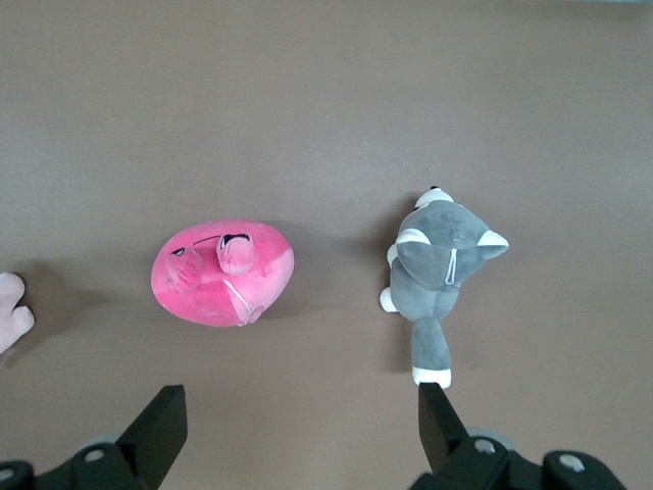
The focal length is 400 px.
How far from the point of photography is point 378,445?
0.663 meters

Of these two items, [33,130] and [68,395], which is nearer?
[33,130]

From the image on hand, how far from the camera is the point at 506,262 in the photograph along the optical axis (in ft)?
2.111

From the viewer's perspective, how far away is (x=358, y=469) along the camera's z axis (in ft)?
2.182

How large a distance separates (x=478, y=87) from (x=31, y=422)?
0.884m

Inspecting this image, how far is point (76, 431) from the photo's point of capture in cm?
63.1

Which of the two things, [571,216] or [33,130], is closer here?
[33,130]

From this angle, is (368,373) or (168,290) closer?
(168,290)

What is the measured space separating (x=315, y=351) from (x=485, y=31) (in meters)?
0.568

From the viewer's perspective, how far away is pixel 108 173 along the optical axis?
0.593 meters

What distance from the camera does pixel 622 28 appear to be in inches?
24.21

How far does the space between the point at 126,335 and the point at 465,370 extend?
21.85 inches

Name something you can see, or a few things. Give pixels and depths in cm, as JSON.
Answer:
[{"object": "pink toy", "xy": [222, 272], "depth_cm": 46.4}, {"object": "husky plush", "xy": [439, 277], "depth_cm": 49.8}]

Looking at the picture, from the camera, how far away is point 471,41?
605mm

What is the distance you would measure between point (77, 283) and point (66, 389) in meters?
0.174

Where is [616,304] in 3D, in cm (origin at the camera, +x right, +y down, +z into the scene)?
(48.7, 9.8, 66.2)

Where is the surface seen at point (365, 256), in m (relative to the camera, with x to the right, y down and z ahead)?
(0.058, 0.016, 0.629)

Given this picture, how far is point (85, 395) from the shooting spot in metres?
0.626
